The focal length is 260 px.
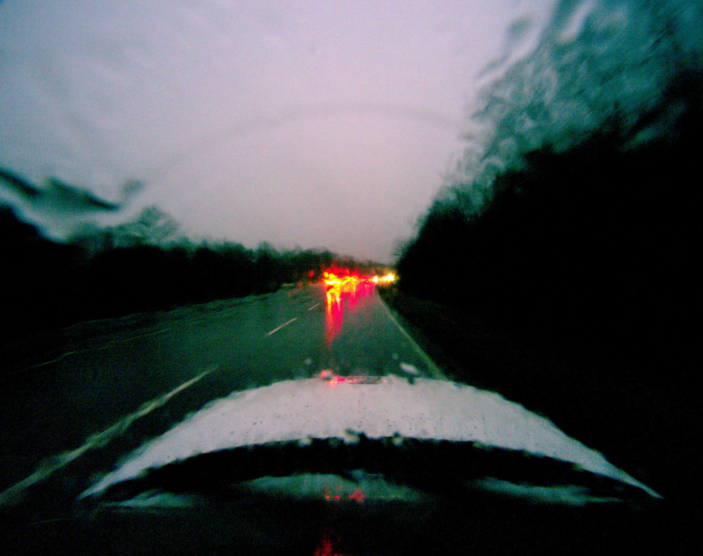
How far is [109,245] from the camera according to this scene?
24.1m

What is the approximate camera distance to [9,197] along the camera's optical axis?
15.6 metres

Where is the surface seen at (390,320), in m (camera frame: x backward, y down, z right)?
(-9.86, 1.64, 1.27)

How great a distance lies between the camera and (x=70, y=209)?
1745 cm

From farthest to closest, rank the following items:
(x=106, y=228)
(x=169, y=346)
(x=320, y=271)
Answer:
(x=320, y=271)
(x=106, y=228)
(x=169, y=346)

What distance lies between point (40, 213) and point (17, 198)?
123 cm

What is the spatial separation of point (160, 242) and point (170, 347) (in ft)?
92.4

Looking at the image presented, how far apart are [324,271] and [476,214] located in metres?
63.0

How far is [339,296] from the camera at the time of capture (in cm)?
3533

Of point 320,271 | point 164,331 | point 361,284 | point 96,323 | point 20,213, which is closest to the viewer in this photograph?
point 164,331

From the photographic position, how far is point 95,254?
25142 mm

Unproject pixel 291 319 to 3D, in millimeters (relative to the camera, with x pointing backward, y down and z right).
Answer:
(-9885, 1597, -2450)

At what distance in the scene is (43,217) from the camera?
53.7 feet

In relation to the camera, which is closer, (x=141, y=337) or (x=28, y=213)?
(x=141, y=337)

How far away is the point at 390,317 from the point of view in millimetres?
10814

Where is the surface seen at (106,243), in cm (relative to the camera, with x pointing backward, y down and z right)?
(-2403, -299, -2283)

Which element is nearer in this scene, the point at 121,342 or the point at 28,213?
the point at 121,342

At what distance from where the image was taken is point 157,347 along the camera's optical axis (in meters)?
6.15

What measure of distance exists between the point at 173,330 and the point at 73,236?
1849 centimetres

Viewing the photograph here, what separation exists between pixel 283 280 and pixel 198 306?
1969cm

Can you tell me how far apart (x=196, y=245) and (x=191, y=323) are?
94.5 feet

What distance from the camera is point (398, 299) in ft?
59.7

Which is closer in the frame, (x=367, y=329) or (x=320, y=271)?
(x=367, y=329)
